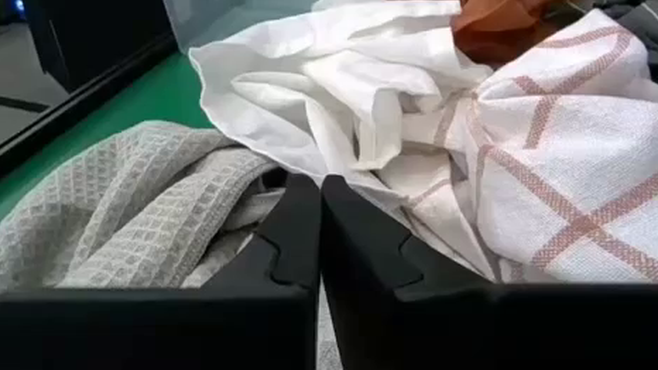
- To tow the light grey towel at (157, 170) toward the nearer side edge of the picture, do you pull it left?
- yes
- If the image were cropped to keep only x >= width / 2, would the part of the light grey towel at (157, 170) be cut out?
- yes
